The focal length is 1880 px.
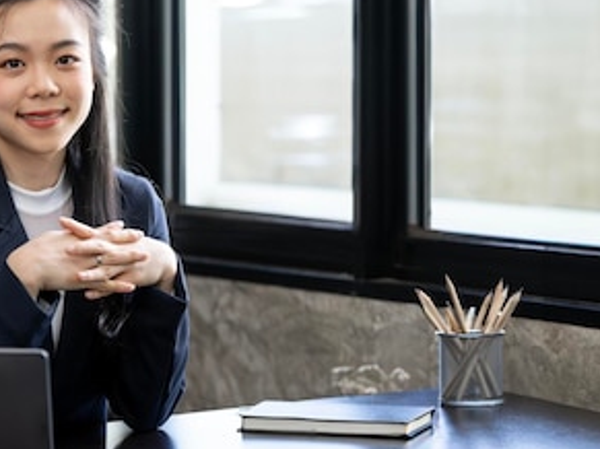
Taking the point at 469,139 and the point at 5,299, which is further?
the point at 469,139

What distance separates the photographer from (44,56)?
7.81ft

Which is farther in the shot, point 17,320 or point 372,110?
point 372,110

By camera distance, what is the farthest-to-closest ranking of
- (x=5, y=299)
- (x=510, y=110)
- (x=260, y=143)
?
(x=260, y=143) → (x=510, y=110) → (x=5, y=299)

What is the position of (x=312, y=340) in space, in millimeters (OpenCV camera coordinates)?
(22, 205, 3304)

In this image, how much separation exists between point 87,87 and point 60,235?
10.3 inches

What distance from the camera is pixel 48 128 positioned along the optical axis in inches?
92.6

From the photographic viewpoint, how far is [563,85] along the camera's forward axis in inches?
117

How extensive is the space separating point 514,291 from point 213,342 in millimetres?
793

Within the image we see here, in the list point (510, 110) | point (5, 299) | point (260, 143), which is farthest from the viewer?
point (260, 143)

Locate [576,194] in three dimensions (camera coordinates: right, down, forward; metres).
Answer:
(0.43, -0.05, 2.96)

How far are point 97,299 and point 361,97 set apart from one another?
1010 mm

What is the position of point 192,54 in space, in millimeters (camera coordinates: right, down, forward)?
(-217, -345, 3803)

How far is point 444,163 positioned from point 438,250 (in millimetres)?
157

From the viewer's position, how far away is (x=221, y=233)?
3.63 metres

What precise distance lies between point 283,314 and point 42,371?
5.25 ft

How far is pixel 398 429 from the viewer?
2223 millimetres

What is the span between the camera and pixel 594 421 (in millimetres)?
2354

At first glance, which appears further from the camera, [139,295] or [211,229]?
[211,229]

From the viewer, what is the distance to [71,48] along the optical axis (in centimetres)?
239

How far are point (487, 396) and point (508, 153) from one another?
705mm

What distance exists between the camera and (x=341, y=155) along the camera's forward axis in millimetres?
3434

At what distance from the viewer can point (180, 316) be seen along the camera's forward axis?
91.5 inches
